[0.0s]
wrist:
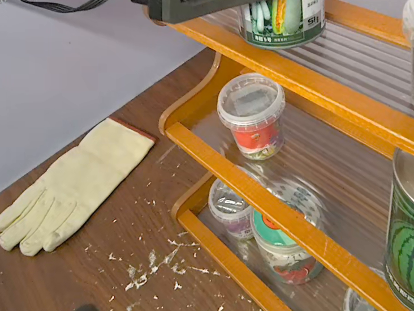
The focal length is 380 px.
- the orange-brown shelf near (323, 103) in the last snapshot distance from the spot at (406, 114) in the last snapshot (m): 0.055
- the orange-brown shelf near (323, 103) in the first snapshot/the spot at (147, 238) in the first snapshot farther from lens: spot at (147, 238) in the first snapshot
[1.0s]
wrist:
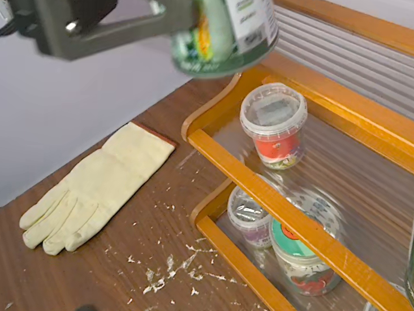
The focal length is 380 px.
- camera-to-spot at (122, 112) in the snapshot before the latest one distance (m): 0.792
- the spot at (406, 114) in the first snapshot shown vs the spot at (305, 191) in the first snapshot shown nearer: spot at (406, 114) in the first snapshot shown
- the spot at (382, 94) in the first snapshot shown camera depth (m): 0.240
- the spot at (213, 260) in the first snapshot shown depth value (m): 0.539
